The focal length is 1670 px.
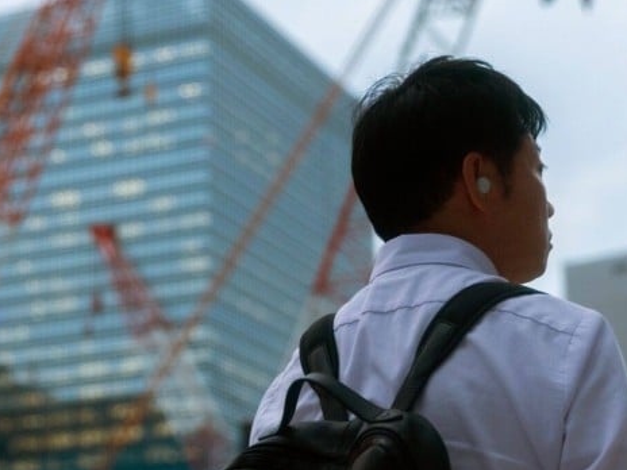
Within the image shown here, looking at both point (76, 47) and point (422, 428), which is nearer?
point (422, 428)

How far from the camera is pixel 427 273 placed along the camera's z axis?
1.67 meters

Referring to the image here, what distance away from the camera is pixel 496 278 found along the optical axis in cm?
159

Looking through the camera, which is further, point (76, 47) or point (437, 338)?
point (76, 47)

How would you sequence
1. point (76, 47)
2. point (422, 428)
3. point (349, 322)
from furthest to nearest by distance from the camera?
point (76, 47), point (349, 322), point (422, 428)

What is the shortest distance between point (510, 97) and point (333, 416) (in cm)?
38

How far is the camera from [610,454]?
142cm

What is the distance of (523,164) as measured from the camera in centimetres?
171

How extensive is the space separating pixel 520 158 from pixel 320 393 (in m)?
0.34

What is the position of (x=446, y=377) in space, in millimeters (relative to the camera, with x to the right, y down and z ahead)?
(120, 128, 1515)

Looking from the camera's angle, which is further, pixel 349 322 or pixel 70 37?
pixel 70 37

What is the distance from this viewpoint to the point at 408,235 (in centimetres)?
171

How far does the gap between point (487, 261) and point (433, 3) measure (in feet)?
141

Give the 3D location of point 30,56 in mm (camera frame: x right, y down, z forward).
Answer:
(-8276, -5236, 48530)

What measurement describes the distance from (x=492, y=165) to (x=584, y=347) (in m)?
0.28

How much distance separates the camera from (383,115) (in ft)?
5.59

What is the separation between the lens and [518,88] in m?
1.72

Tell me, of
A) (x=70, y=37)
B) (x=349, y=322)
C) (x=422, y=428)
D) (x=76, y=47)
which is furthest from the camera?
(x=76, y=47)

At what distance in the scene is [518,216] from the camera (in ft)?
5.62

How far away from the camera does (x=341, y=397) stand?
1.51m

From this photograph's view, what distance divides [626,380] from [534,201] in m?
0.30

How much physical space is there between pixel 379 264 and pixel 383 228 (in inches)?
1.6

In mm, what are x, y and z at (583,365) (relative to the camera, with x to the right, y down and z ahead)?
(234, 113, 1470)
